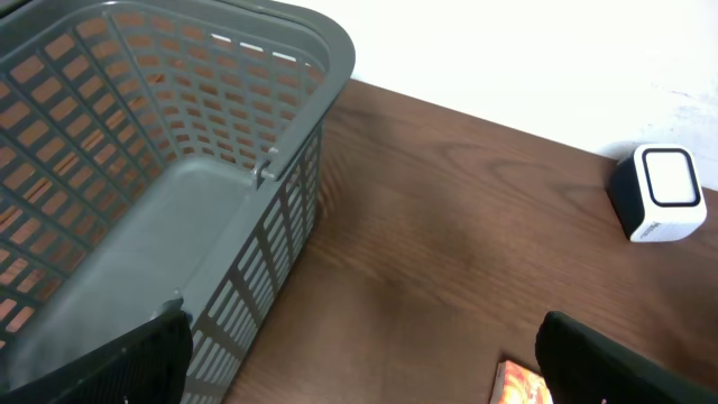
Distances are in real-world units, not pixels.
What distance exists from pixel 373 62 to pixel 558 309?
1.607 ft

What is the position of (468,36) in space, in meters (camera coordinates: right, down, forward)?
(0.161, -0.252, 0.549)

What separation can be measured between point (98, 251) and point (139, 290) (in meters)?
0.07

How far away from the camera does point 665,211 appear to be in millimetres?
480

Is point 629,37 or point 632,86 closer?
point 629,37

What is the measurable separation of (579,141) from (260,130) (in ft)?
1.71

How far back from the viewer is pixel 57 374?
0.206ft

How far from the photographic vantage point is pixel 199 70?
396 mm

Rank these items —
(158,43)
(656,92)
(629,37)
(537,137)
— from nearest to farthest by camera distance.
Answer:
(158,43) < (629,37) < (656,92) < (537,137)

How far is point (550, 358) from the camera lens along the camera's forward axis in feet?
0.30

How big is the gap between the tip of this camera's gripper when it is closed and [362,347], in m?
0.37

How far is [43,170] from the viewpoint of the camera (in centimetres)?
35.3

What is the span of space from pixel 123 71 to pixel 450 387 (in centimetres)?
51.0

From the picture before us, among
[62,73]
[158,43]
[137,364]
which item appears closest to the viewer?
[137,364]

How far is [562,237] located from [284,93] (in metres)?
0.43

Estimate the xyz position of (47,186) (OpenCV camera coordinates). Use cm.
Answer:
(-31.7, -1.6, 36.3)

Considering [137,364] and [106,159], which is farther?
[106,159]

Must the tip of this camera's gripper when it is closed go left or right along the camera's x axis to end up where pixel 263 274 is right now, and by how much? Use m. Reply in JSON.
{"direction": "left", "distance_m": 0.086}

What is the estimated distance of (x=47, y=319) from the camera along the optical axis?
0.41m

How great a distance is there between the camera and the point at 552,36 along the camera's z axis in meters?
0.50

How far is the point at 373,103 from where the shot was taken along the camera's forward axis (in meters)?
0.66

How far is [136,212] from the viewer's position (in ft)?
1.58

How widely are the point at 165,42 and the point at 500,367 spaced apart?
20.00 inches

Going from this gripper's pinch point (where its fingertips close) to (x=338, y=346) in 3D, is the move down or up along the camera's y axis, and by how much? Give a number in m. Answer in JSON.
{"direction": "down", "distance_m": 0.138}

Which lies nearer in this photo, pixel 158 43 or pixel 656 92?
pixel 158 43

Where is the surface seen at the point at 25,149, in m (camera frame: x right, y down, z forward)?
(-0.311, -0.049, 0.333)

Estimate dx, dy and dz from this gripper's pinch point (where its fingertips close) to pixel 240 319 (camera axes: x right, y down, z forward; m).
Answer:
(-0.102, 0.065, 0.213)
